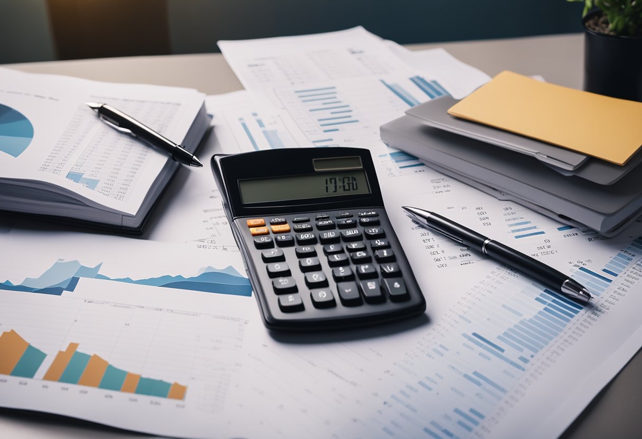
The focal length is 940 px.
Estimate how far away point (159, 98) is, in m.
0.724
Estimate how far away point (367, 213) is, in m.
0.594
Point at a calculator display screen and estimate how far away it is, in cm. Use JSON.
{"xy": [304, 186], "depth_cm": 60.3}
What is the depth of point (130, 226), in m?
0.598
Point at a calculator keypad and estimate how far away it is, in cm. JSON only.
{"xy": [330, 261], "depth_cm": 55.2}
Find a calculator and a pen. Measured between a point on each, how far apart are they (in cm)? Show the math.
Calculator: pixel (317, 238), depth ≈ 57.0 cm
Pen: pixel (501, 254), depth ≈ 57.4 cm
Difference across the image ≈ 11.2 cm
Depth difference = 57.4 - 57.0 = 0.4 cm
Distance = √(difference across the image² + depth difference²) = √(11.2² + 0.4²) = 11.2 cm
